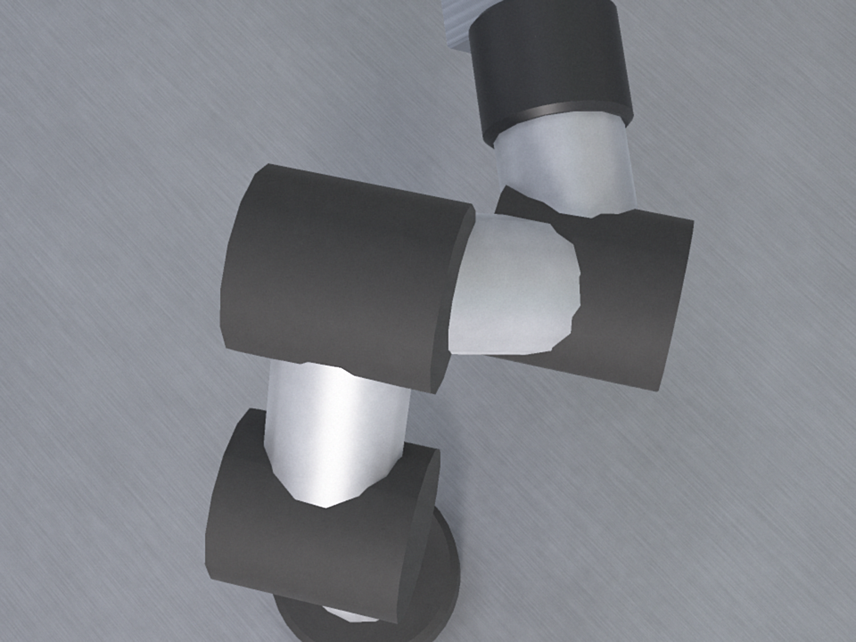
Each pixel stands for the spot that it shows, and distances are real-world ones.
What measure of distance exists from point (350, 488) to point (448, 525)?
192mm

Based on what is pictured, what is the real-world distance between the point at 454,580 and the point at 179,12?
400mm

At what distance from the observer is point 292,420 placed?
1.853 ft

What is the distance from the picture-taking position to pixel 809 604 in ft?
2.504

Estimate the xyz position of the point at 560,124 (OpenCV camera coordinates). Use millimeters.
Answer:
(56, -83, 607)

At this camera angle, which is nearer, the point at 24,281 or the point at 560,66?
the point at 560,66

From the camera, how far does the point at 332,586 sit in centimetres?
58.3

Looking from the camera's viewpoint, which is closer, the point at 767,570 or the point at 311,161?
the point at 767,570

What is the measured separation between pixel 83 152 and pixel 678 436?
0.394m

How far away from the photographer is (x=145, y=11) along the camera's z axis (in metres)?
0.904

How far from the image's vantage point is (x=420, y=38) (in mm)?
886

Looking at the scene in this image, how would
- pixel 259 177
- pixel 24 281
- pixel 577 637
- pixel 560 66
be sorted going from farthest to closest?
pixel 24 281
pixel 577 637
pixel 560 66
pixel 259 177

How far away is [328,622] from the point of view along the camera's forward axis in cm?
74.2

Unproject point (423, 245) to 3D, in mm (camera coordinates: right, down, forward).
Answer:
(-2, -27, 524)

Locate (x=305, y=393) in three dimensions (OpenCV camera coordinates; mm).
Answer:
(-47, 28, 555)

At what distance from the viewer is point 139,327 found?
83.8 centimetres

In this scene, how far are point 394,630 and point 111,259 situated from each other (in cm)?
28.3

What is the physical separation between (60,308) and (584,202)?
37.5 centimetres

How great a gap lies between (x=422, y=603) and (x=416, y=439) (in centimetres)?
10.2

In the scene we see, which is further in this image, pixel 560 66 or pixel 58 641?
pixel 58 641

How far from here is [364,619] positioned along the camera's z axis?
731mm

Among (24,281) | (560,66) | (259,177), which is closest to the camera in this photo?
(259,177)

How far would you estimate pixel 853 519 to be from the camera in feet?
2.545
